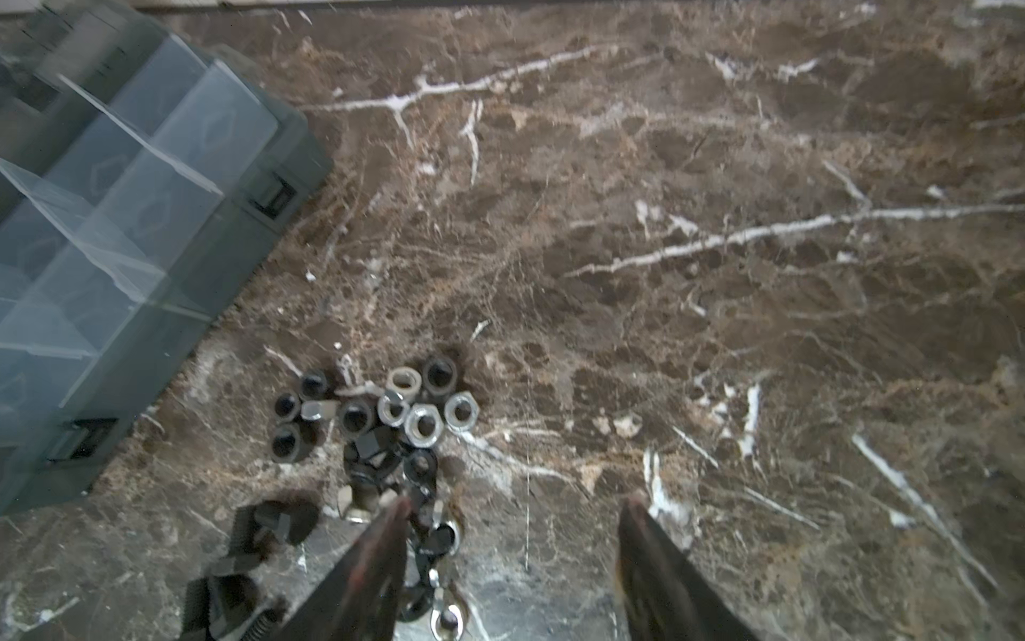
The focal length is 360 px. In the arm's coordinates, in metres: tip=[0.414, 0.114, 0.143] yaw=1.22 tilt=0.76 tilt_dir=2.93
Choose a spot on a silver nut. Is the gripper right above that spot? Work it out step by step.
Silver nut: pixel (460, 406)
Going straight down, the gripper lands at: (540, 471)
Error right in the picture ≈ -0.050 m
Error up in the picture ≈ 0.036 m
Picture right, in the arm's axes = (cos(yaw), sin(yaw)) = (cos(1.22), sin(1.22)) = (0.344, 0.939)
Picture up, in the arm's axes = (-sin(yaw), cos(yaw)) = (-0.939, 0.344)
Move = error right × picture right + error up × picture up = -0.050 × (0.344, 0.939) + 0.036 × (-0.939, 0.344) = (-0.051, -0.035) m
New position = tip + move = (0.414, 0.114) + (-0.051, -0.035) = (0.363, 0.079) m
Length of the move = √((-0.051)² + (-0.035)²) = 0.062 m
Lined up (within 0.02 m)? 0.062 ≥ 0.02, so no
